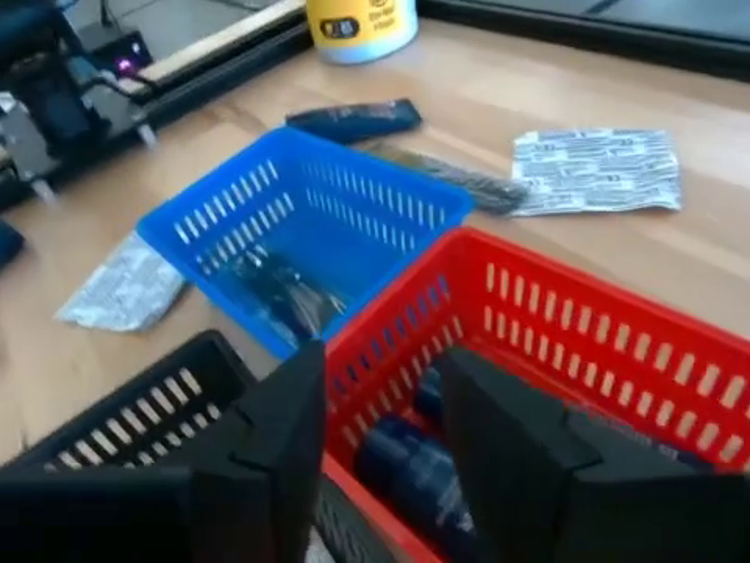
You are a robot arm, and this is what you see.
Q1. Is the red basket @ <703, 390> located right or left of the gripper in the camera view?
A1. right

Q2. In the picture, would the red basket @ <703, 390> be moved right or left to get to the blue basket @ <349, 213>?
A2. left

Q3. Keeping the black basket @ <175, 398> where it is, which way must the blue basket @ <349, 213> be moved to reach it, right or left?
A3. left

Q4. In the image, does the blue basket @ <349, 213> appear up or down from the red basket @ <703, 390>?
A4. up

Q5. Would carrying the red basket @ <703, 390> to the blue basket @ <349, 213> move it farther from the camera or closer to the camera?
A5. farther

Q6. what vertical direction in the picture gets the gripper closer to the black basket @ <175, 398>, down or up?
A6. down

